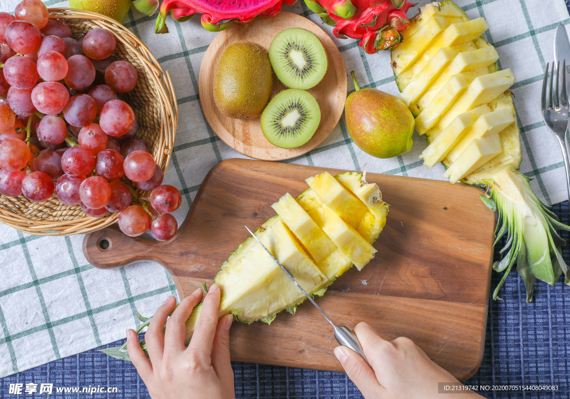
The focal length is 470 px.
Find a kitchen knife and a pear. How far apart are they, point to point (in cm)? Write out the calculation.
Kitchen knife: pixel (338, 330), depth ≈ 39.5 cm
Pear: pixel (378, 122), depth ≈ 39.3 cm
Difference in the image plane ≈ 17.7 cm
Depth difference = 39.5 - 39.3 = 0.2 cm
Total distance = sqrt(difference in the image plane^2 + depth difference^2) = sqrt(17.7^2 + 0.2^2) = 17.7 cm
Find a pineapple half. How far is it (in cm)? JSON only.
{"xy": [300, 249], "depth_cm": 38.8}
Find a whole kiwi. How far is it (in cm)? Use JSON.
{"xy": [242, 80], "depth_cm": 39.2}
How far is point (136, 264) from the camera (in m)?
0.441
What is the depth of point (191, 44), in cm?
43.8
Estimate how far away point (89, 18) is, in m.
0.366
